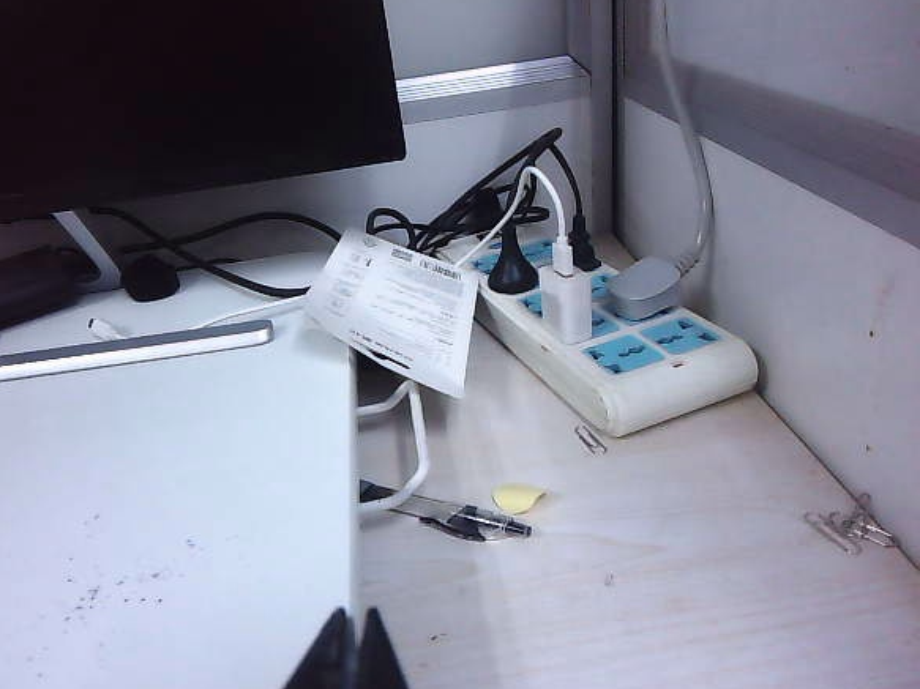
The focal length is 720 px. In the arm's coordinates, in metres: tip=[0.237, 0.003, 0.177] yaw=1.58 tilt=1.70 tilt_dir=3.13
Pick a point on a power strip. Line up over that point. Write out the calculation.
Power strip: pixel (605, 336)
Spot straight below the gripper: below the picture
Gap right in the picture ≈ 0.098 m
Gap up in the picture ≈ 0.327 m
Picture right, in the arm's axes = (cos(yaw), sin(yaw)) = (cos(1.58), sin(1.58)) = (-0.009, 1.000)
Picture up, in the arm's axes = (-sin(yaw), cos(yaw)) = (-1.000, -0.009)
Move = gap right × picture right + gap up × picture up = 0.098 × (-0.009, 1.000) + 0.327 × (-1.000, -0.009) = (-0.328, 0.095) m
New position = tip + move = (0.237, 0.003) + (-0.328, 0.095) = (-0.091, 0.098) m
Length of the move = √((-0.328)² + 0.095²) = 0.341 m
Already lined up (within 0.02 m)? 0.341 ≥ 0.02, so no
